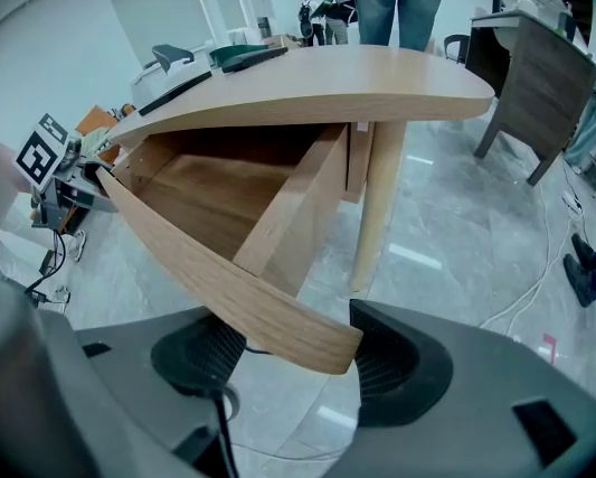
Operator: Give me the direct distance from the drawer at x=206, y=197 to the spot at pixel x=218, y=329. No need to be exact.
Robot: 13 centimeters
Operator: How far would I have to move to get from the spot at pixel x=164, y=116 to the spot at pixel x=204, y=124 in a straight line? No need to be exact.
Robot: 8 centimeters
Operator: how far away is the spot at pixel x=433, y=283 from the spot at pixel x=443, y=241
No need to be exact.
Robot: 15 centimeters
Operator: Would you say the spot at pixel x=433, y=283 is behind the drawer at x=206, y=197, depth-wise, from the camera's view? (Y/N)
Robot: Y
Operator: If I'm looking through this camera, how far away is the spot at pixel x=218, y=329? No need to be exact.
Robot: 7 centimeters
